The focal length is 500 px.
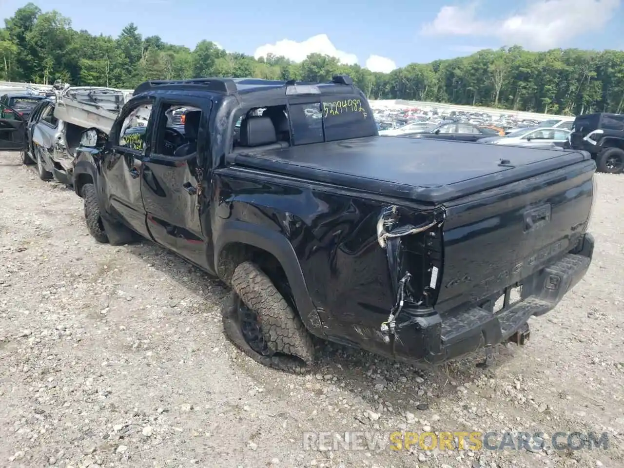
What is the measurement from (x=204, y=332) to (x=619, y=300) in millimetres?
3907

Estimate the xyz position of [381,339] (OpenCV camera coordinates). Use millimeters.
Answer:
(370, 562, 2641)

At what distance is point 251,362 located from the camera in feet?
11.8

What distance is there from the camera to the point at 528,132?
16750 mm

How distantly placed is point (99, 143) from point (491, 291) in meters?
4.58

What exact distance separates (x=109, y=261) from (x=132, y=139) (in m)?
1.60

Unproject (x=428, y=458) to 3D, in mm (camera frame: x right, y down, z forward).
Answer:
(630, 1217, 2688)

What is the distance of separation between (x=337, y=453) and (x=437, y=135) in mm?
15428

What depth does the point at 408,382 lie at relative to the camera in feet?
11.0

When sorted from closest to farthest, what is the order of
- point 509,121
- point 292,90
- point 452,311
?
point 452,311 → point 292,90 → point 509,121

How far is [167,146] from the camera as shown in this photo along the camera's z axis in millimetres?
4312

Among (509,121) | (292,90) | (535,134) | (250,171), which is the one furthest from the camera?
(509,121)

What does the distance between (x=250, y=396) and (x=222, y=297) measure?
158 centimetres

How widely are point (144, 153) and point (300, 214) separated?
6.99 ft

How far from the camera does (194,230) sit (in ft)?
12.8

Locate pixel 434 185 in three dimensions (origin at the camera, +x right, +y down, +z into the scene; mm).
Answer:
(598, -238, 2428)

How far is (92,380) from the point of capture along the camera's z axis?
335 centimetres

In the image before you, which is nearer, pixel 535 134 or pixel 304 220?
pixel 304 220

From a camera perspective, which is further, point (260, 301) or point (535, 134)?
point (535, 134)

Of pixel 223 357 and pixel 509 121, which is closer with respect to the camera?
pixel 223 357

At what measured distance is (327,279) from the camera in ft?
9.06

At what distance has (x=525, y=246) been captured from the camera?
2898 millimetres

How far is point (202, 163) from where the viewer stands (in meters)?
3.59
